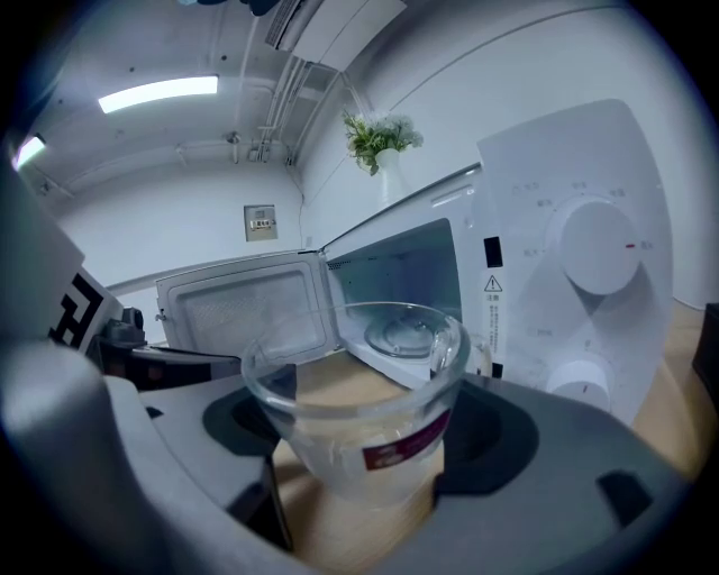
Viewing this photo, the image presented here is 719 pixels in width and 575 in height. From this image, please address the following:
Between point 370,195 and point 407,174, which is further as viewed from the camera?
point 370,195

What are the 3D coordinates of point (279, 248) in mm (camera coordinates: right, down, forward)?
(-1288, -608, 2440)

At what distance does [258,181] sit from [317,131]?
1174 mm

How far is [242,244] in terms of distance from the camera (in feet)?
6.89

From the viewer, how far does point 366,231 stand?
0.740 feet

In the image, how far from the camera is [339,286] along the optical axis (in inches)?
15.03

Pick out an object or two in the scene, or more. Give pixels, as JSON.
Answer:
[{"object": "clear glass cup", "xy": [361, 410]}]

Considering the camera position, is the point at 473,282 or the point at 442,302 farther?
the point at 442,302

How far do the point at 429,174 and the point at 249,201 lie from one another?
252.5 centimetres

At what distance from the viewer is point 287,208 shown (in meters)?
2.48

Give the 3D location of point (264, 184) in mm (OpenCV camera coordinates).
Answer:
(-1553, -1644, 2236)

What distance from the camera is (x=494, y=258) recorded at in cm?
10.7

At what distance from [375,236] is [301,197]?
9.840 ft

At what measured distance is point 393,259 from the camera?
1.597 ft

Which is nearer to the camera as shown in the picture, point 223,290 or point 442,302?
point 223,290

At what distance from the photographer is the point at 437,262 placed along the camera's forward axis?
421 millimetres

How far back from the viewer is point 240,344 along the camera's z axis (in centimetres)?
29.2

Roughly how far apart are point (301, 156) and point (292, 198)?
2.373 ft
